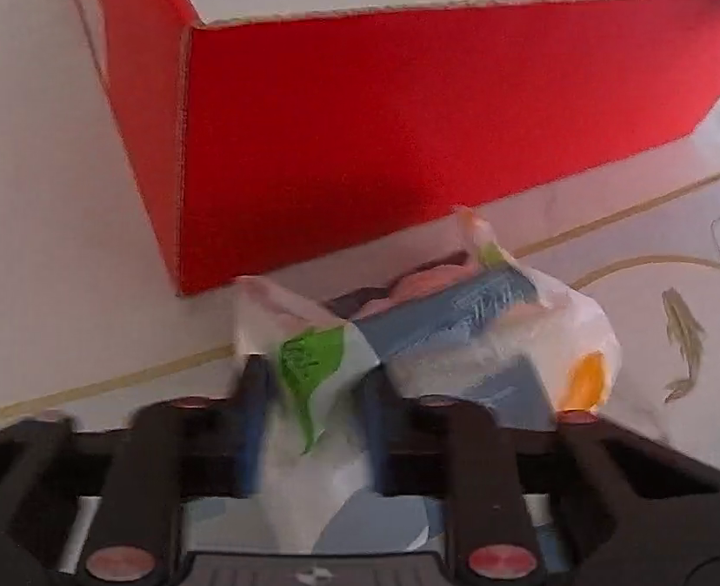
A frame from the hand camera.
Distance of the surface at (389, 59) from the lens (millimetres)? Number only. -> 143
Is the surface at (690, 179) further back in the scene than the surface at (511, 326)? -> Yes
Where along the depth axis is the surface at (352, 468), counting from the camera (millimetres)? Number only. -> 137
Estimate how far from the lens the surface at (581, 522) is. Measure in millimetres. Number only. -> 80
Estimate the distance from the camera to the surface at (344, 425). Measure in millimetres. Number only. -> 141
Measure how far the surface at (659, 355) and the surface at (511, 326) are from each other. Measure in millimetres. Number only. -> 113
What depth does the camera see the surface at (659, 355) at (millimetres)? Number only. -> 238
